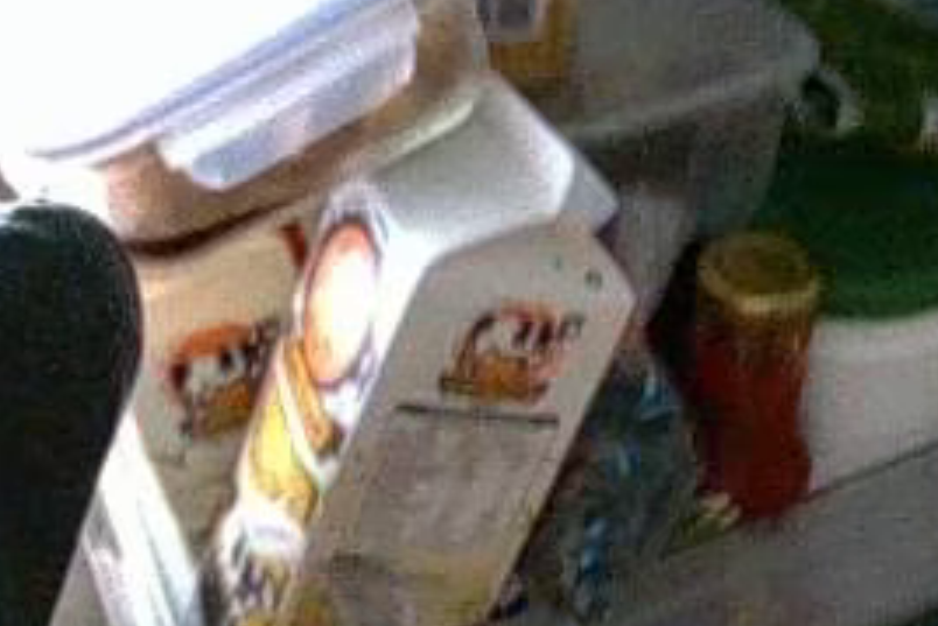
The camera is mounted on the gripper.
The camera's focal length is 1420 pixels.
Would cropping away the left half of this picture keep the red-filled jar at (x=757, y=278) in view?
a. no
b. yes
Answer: b
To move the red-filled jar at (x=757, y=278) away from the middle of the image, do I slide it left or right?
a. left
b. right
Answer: b
